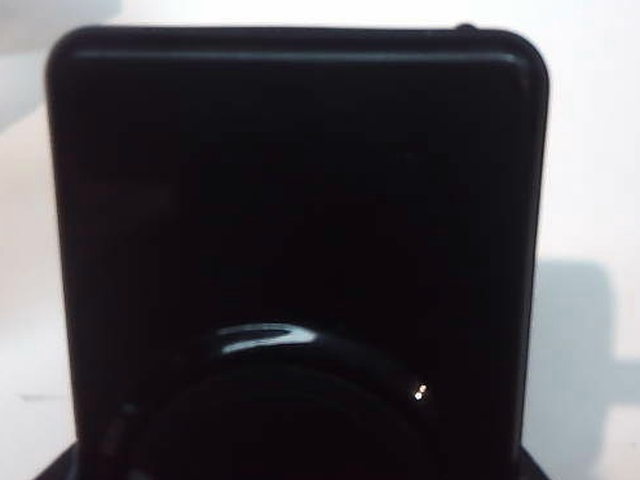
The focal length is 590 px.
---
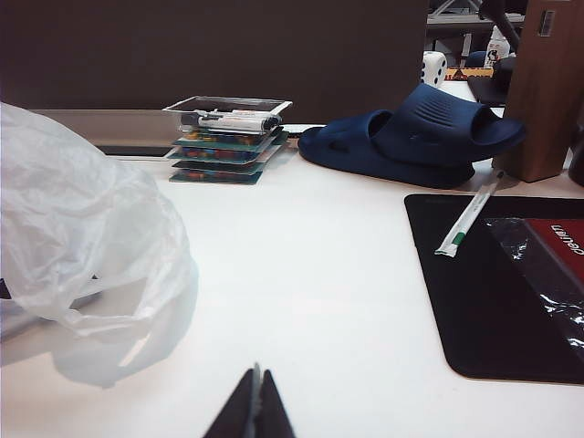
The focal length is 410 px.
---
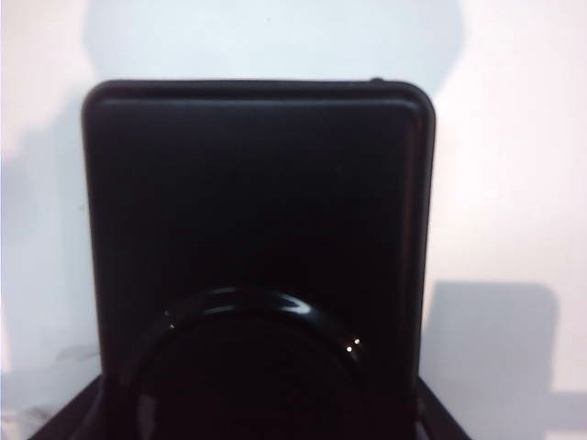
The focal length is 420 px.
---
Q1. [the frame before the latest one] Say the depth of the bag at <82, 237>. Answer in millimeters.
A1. 293mm

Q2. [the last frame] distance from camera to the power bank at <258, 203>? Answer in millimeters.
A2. 81mm

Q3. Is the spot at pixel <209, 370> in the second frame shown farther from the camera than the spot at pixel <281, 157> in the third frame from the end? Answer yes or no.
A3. yes

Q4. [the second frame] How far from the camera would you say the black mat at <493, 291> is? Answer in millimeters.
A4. 356mm

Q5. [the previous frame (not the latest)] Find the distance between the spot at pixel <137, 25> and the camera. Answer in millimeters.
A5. 711mm

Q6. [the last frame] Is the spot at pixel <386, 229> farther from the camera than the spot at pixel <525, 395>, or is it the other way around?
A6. the spot at pixel <525, 395>

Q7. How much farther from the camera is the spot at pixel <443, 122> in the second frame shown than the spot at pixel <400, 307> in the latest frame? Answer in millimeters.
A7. 436mm

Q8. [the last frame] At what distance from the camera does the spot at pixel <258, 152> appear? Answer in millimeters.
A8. 79mm

